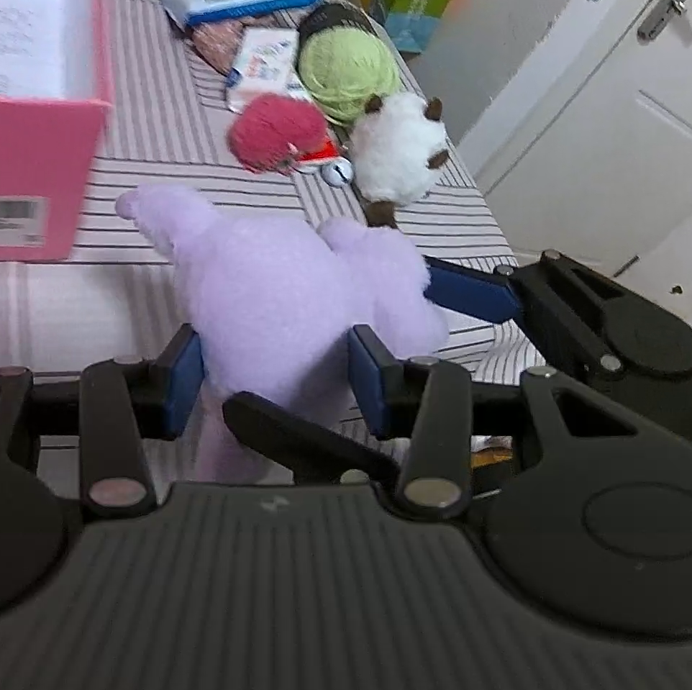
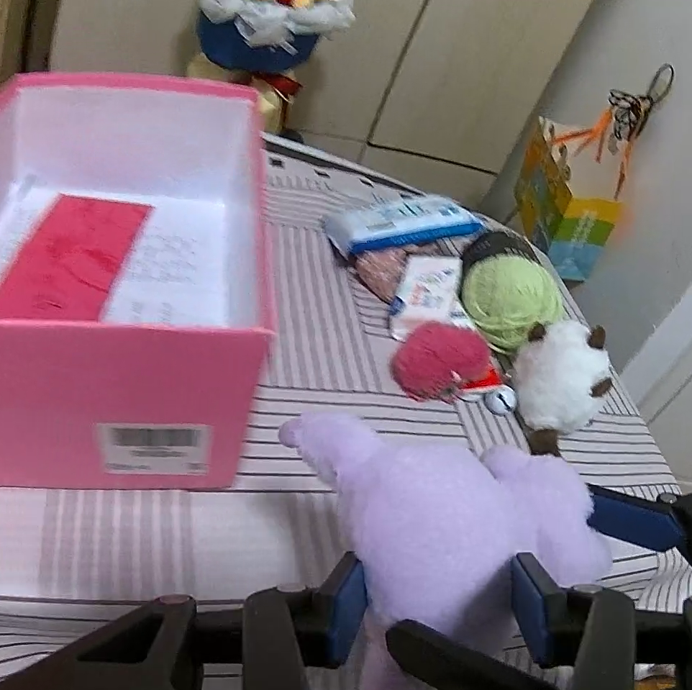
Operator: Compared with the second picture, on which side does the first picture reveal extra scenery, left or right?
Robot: right
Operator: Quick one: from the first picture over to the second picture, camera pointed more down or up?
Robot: up
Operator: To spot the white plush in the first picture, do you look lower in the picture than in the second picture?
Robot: no
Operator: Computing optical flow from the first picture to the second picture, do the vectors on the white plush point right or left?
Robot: right
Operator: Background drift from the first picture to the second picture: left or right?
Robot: right
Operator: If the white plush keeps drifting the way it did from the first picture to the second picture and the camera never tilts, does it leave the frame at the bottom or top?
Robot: bottom
